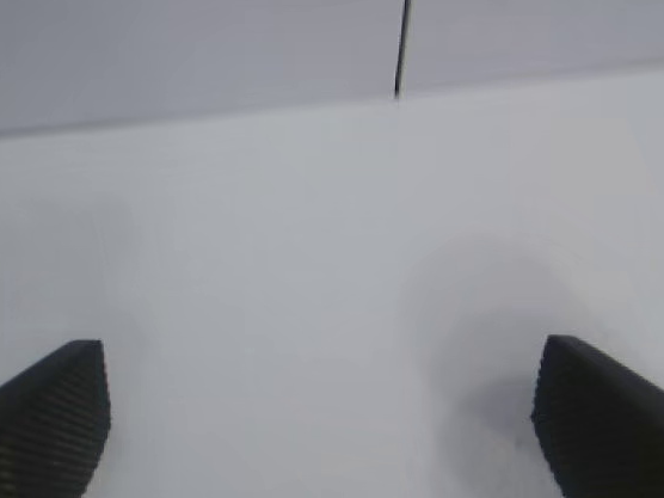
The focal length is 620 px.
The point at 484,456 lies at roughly 12.6 inches from the camera.
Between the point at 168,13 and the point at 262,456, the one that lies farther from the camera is the point at 168,13.
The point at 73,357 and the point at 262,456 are 9.0 inches apart.
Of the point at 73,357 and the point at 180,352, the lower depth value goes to the point at 73,357.
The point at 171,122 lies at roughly 19.1 inches from the camera.
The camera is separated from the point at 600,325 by 14.1 inches.
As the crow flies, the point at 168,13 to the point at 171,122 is 3.4 inches.
